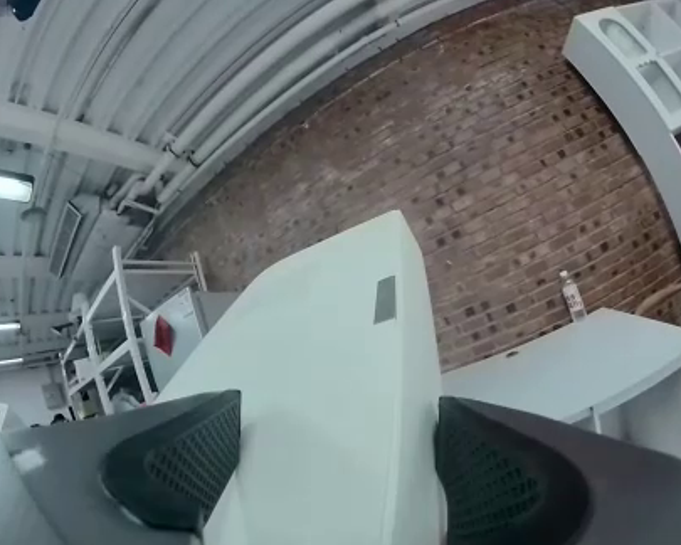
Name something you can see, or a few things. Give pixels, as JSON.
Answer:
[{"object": "desk", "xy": [592, 369]}, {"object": "board", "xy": [330, 476]}]

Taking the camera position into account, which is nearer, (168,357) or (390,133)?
(168,357)

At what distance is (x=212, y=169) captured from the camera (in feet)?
6.029

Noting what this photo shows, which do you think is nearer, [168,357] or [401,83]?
[168,357]

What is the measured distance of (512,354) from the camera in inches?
37.36

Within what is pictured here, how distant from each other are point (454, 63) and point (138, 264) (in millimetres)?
2355

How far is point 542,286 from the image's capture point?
3.179 ft

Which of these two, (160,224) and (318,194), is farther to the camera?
(160,224)

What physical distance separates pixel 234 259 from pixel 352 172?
39.52 inches

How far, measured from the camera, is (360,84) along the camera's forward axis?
1.353 m

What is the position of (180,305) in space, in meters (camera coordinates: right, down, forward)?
(-0.702, 0.143, 1.004)

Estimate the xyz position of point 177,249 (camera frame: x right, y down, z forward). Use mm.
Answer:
(-1462, -209, 2048)

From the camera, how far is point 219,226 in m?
1.800

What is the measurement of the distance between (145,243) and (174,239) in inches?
21.94

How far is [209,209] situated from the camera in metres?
1.866

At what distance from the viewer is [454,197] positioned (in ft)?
3.739

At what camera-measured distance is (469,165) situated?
3.635ft

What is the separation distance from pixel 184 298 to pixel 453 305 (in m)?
1.216
